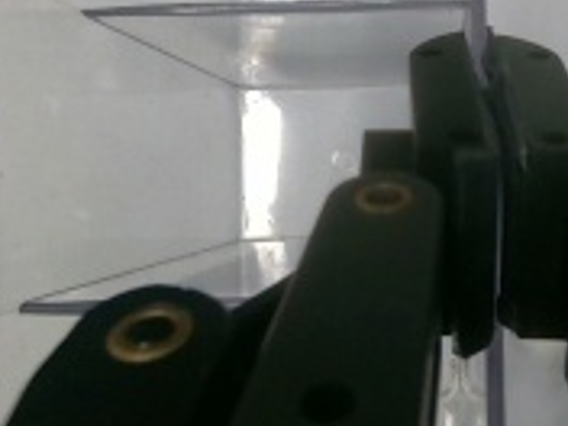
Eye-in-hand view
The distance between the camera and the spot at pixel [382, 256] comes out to 7 cm.
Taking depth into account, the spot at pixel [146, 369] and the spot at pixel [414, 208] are 3 cm apart.
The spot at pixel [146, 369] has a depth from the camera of 6 cm.
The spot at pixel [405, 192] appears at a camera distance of 8 cm.
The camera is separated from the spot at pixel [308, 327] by 6 cm.
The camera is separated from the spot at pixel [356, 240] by 8 cm.
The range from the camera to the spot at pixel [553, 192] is 8 cm.
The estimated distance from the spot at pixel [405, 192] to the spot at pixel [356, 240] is 1 cm.
